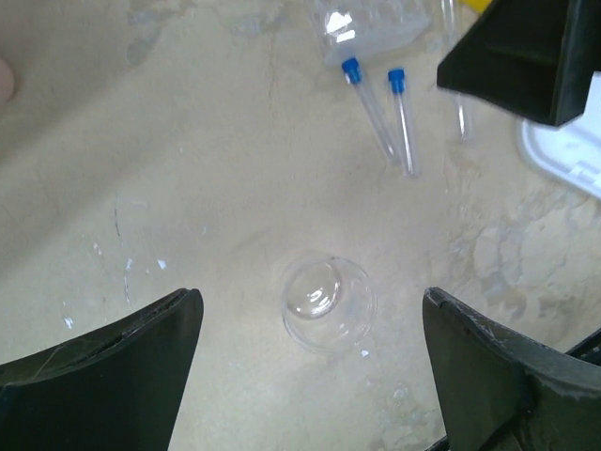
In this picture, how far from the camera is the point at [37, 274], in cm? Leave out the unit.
28.2
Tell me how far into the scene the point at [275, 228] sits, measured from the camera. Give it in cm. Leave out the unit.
30.2
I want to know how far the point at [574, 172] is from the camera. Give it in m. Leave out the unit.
0.320
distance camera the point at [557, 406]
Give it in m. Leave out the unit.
0.059
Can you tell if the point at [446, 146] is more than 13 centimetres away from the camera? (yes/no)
yes
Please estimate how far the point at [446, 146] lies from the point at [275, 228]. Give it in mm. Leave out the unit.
153
